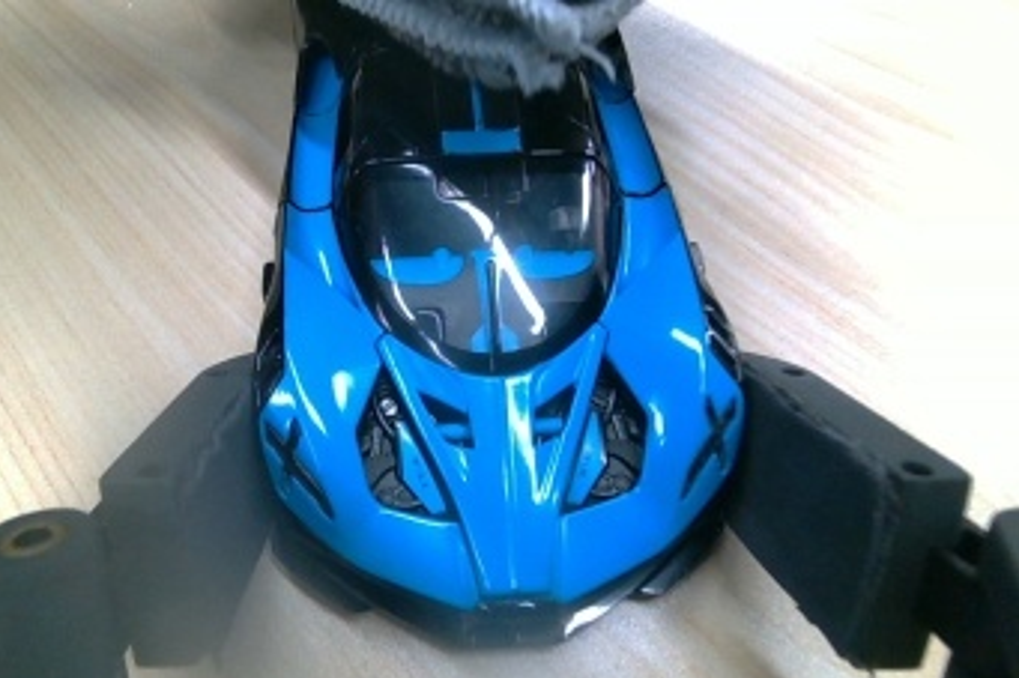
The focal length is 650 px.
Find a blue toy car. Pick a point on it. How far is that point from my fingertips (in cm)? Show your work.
Where the fingertips would meet: at (489, 395), depth ~ 11.2 cm
Blue toy car: at (497, 395), depth ~ 8.7 cm
Ahead = object depth - fingertip depth = 8.7 - 11.2 = -2.5 cm
Right of the fingertips ~ -0.1 cm
Down from the fingertips ~ -0.1 cm
Total distance = sqrt(ahead**2 + right**2 + down**2) = sqrt((-2.5)**2 + (-0.1)**2 + (-0.1)**2) = 2.5 cm
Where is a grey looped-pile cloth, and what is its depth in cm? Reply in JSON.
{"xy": [506, 43], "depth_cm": 8.4}
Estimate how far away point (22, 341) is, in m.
0.121
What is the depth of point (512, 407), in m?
0.086
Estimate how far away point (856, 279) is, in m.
0.125
